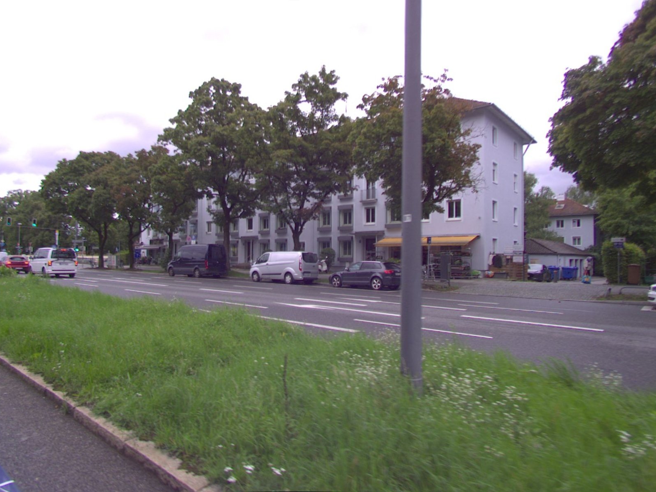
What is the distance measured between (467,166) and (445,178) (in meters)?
1.58

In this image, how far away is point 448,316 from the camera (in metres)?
10.8

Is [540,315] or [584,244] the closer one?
[540,315]

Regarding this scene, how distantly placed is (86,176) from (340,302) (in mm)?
39099

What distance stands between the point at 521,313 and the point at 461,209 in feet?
63.4

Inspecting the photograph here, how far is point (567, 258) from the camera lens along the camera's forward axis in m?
46.2

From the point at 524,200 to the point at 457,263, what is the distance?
13.2 metres

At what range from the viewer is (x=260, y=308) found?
1151cm

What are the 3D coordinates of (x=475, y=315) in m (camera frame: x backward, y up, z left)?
(-11.09, -1.77, -3.85)

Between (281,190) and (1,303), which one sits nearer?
(1,303)

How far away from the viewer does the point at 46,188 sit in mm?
44054

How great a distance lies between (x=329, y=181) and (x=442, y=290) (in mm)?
10374

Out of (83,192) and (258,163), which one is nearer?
(258,163)

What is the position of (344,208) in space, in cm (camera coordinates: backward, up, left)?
(-3633, 327, -142)

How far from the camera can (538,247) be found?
44828 mm

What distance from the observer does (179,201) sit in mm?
38618

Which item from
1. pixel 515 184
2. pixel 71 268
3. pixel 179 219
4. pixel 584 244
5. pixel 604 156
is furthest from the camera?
pixel 584 244

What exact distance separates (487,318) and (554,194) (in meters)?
61.8

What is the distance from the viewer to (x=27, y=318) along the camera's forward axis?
728 centimetres

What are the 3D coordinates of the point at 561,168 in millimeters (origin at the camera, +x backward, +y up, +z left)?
(-22274, 3899, -12057)

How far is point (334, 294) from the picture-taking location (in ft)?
59.0

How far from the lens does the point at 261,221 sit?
143ft

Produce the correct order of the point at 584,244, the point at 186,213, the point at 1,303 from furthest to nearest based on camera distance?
the point at 584,244 → the point at 186,213 → the point at 1,303
